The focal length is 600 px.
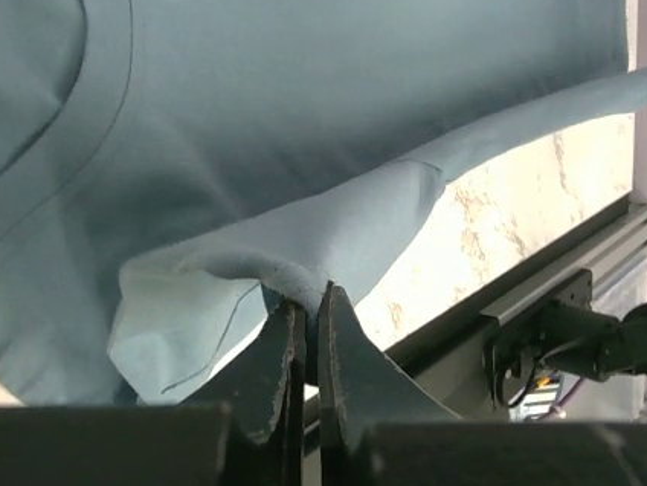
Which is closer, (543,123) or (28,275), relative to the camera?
(28,275)

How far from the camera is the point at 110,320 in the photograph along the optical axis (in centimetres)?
28.0

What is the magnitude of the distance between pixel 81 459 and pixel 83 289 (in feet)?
0.834

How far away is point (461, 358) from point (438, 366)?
0.032 meters

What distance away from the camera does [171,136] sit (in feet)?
0.938

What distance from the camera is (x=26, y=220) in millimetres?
246

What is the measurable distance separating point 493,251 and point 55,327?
0.363 m

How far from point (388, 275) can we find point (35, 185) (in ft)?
0.791

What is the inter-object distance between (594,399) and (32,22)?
0.718m

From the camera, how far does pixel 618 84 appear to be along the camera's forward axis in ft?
1.653

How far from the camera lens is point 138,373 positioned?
0.905 feet

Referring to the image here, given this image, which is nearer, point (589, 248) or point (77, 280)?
point (77, 280)

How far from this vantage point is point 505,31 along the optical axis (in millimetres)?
474

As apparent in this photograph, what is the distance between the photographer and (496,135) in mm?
466

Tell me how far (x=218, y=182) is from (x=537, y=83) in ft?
1.119

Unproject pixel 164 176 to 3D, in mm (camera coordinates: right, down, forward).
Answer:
(-77, -32, 287)

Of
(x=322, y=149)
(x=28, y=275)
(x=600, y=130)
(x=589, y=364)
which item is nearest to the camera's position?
(x=28, y=275)

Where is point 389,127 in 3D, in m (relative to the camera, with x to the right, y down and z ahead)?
(0.044, -0.076, 0.393)

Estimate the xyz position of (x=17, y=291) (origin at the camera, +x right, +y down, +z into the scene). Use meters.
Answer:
(-0.128, 0.020, 0.248)

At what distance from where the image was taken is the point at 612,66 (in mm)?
623

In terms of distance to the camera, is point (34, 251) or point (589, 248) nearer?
point (34, 251)

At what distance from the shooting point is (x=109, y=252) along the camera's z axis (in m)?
0.274

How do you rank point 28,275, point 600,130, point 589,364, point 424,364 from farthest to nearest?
1. point 600,130
2. point 589,364
3. point 424,364
4. point 28,275
